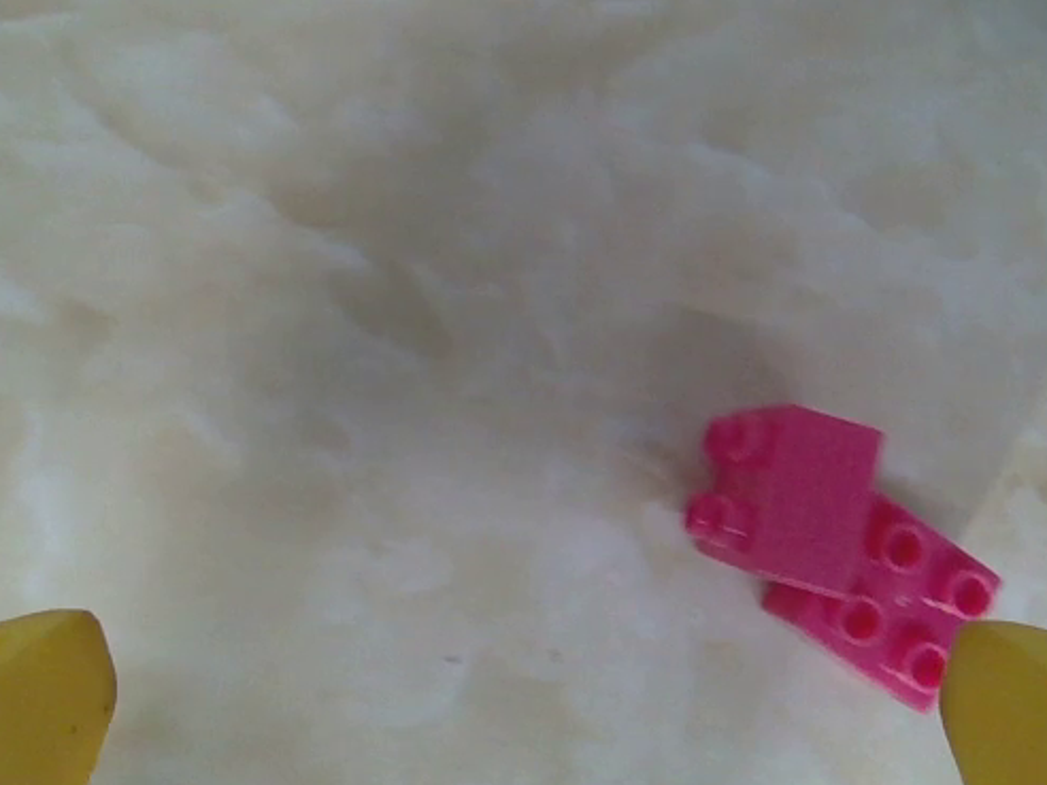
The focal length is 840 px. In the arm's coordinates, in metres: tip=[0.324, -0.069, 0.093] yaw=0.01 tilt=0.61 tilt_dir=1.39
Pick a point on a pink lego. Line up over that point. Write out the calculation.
Pink lego: pixel (920, 588)
Spot straight below the gripper: (473, 575)
Offset right in the picture ≈ 0.085 m
Offset up in the picture ≈ -0.001 m
Picture right, in the arm's axes = (cos(yaw), sin(yaw)) = (cos(0.01), sin(0.01)) = (1.000, 0.010)
Picture up, in the arm's axes = (-sin(yaw), cos(yaw)) = (-0.010, 1.000)
Move = offset right × picture right + offset up × picture up = 0.085 × (1.000, 0.010) + (-0.001) × (-0.010, 1.000) = (0.085, 0.000) m
Goal = tip + move = (0.324, -0.069) + (0.085, 0.000) = (0.409, -0.069) m
Length of the move = √(0.085² + 0.000²) = 0.085 m
Lined up before the move (within 0.02 m)? 0.085 ≥ 0.02, so no
